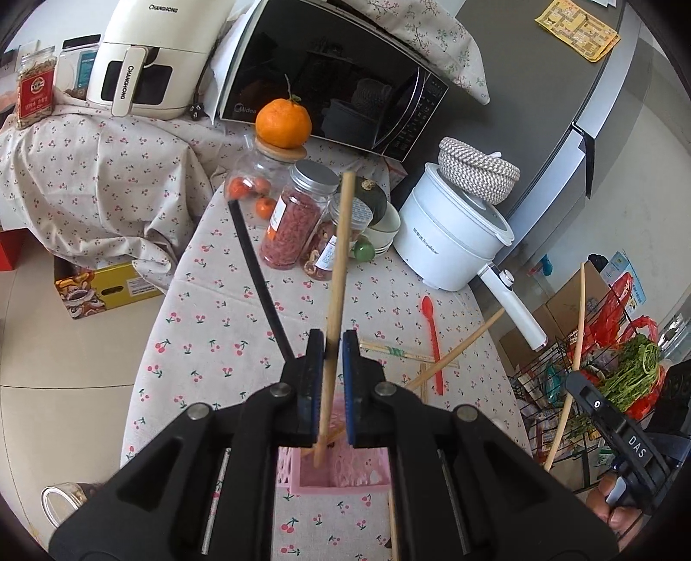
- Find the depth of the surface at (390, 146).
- 557 mm or so.
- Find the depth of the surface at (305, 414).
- 73 mm or so.
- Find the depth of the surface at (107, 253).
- 392 mm or so.
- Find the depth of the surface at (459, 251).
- 433 mm or so.
